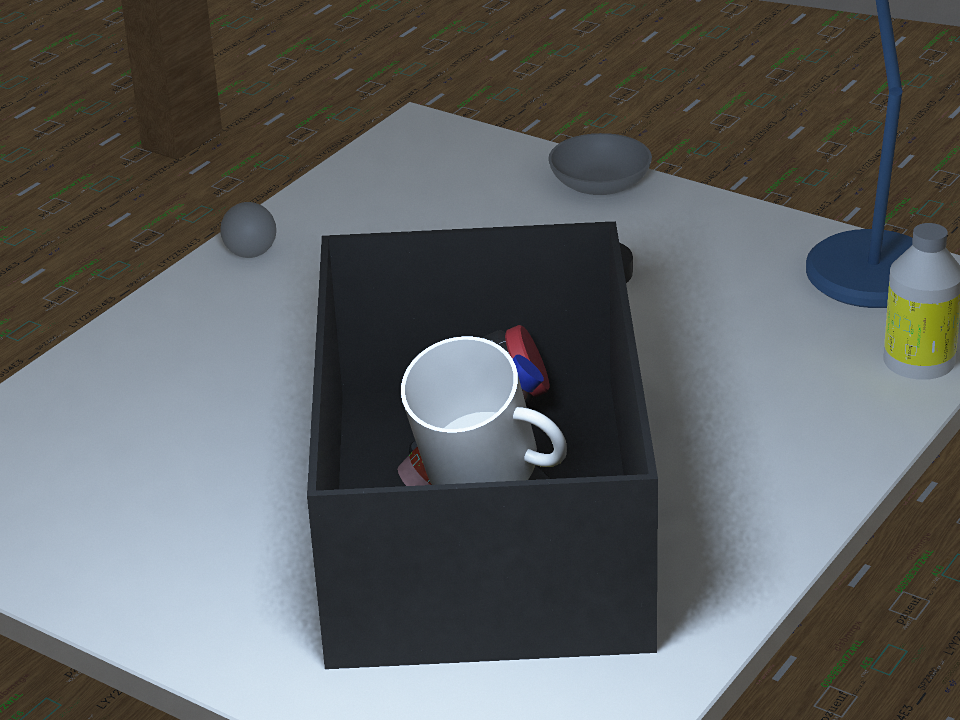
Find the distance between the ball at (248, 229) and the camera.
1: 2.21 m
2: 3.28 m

1

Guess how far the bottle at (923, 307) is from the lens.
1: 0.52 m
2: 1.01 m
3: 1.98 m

3

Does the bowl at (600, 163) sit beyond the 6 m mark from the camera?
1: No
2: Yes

1

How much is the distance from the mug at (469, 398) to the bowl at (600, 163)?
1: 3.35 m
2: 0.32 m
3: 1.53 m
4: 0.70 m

4

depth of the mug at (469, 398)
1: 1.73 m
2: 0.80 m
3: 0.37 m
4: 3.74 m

1

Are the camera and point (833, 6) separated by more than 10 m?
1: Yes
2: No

2

